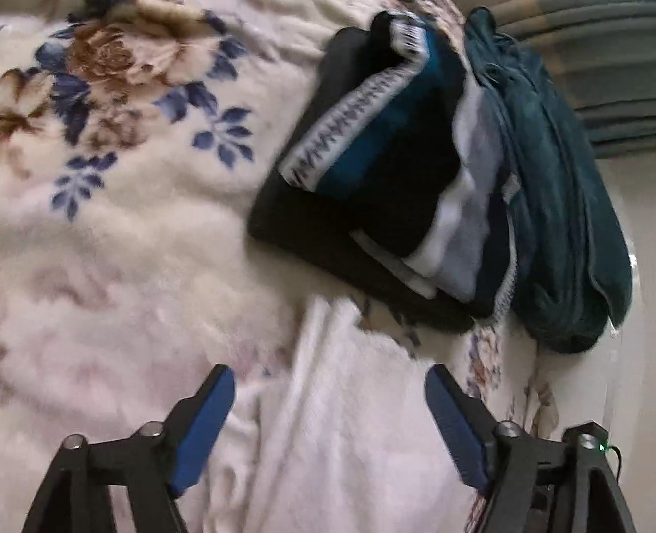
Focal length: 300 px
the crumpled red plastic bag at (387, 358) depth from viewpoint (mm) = Not found
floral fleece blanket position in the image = (106, 257)
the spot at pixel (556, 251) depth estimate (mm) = 416
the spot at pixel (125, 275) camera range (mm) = 118
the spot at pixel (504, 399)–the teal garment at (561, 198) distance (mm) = 427
